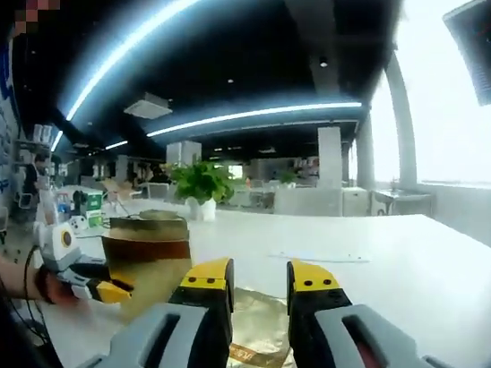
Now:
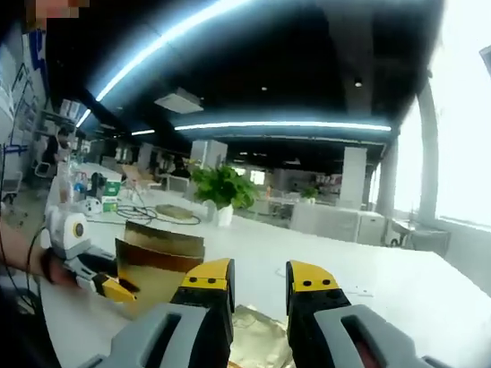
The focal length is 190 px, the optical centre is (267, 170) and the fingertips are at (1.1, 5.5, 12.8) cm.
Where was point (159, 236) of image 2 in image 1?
[145, 228]
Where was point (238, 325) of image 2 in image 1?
[237, 307]
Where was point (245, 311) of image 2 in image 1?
[242, 293]
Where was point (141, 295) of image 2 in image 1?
[136, 292]
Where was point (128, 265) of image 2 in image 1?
[119, 262]
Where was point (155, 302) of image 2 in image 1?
[152, 301]
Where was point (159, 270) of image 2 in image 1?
[150, 262]
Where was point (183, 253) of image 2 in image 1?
[171, 238]
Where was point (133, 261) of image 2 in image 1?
[123, 257]
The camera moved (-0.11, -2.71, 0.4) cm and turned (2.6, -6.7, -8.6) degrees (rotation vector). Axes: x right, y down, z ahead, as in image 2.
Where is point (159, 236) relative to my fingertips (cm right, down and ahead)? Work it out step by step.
Match in image 1: (145, 228)
Lens distortion: too large to triangulate
Depth by eye: about 20.8 cm
Right of the camera: about -14.0 cm
Down from the camera: about 8.7 cm
Offset = (right, down, depth) - fingertips = (-14.0, 8.7, 20.8) - (1.1, 5.5, 12.8) = (-15.1, 3.2, 8.0) cm
Between the fingers? no
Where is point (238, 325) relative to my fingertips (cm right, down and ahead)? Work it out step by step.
Match in image 1: (237, 307)
Lens distortion: too large to triangulate
Depth by eye: about 20.4 cm
Right of the camera: about -4.1 cm
Down from the camera: about 22.4 cm
Offset = (right, down, depth) - fingertips = (-4.1, 22.4, 20.4) - (1.1, 5.5, 12.8) = (-5.2, 16.9, 7.6) cm
Between the fingers? no
